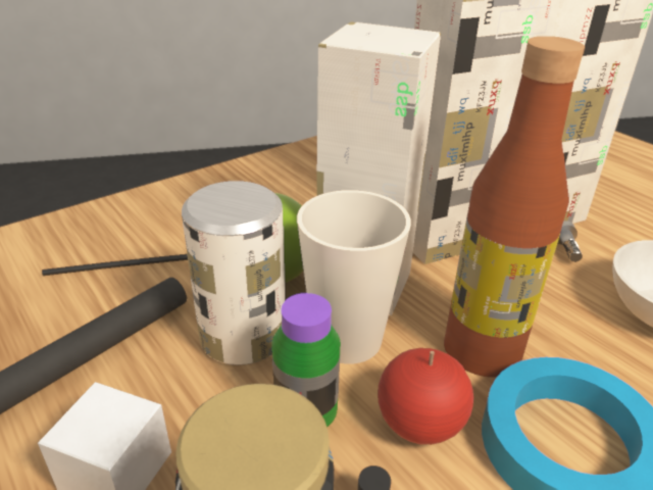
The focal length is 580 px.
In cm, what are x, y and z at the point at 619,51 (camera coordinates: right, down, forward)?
(25.2, -16.6, 49.5)

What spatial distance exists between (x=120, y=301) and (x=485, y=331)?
0.294 metres

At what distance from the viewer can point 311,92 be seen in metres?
2.658

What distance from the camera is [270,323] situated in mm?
413

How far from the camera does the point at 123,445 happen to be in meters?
0.315

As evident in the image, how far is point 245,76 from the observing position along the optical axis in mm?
2550

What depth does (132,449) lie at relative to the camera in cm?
31.9

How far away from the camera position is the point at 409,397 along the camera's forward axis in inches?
13.59

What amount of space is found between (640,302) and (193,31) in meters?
2.306

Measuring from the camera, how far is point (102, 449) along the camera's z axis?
312 millimetres

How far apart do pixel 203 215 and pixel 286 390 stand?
15.8cm

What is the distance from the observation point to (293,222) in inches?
18.38

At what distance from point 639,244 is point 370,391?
10.91 inches

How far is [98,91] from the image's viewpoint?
2.452 meters

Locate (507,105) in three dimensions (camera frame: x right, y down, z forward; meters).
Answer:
(0.148, -0.114, 0.473)

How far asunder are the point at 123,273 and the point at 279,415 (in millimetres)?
328

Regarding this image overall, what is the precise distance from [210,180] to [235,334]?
298mm

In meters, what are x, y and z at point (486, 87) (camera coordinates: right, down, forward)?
(0.125, -0.124, 0.453)
